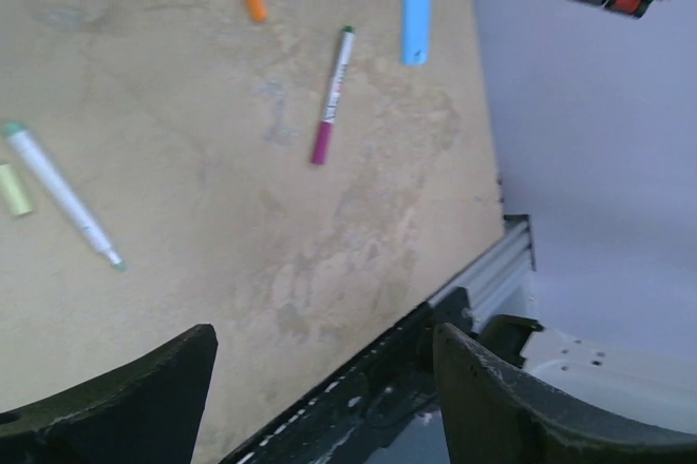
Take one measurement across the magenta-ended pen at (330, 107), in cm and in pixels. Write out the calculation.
Real span: about 13.9 cm
Endpoints: (317, 164), (350, 27)
Apparent span = sqrt((350 - 317)^2 + (164 - 27)^2) = 141 px
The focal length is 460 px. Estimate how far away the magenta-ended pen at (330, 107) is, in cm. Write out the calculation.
Distance from the camera = focal length * real span / apparent span = 460 * 13.9 / 141 = 45.3 cm
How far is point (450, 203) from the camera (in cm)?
59.5
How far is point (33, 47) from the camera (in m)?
0.278
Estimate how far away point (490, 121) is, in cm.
68.9
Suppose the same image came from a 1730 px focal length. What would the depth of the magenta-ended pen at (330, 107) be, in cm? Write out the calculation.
Distance from the camera = focal length * real span / apparent span = 1730 * 13.9 / 141 = 170.5 cm
